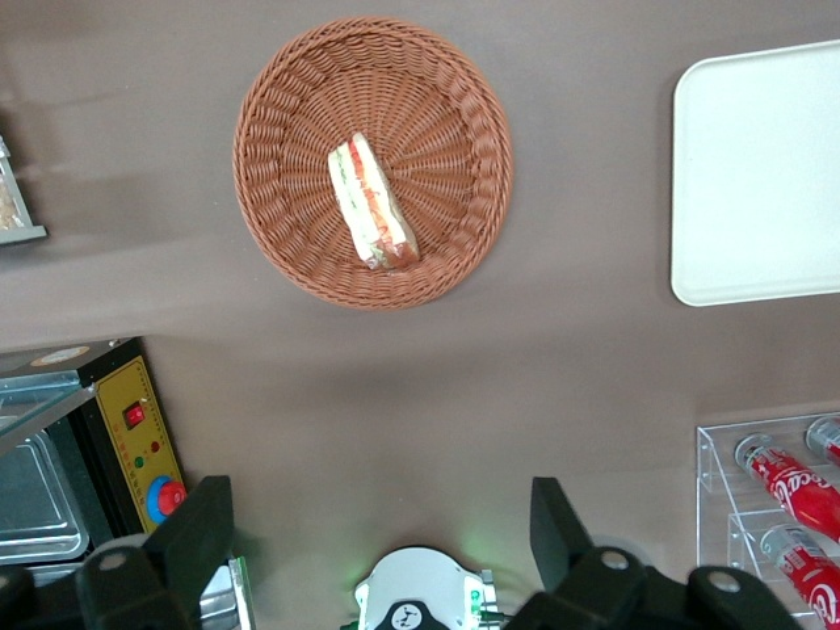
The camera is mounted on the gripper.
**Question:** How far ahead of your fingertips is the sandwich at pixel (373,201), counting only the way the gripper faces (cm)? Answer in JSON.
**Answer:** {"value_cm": 36.8}

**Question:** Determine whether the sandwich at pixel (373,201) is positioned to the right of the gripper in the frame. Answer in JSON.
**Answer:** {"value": false}

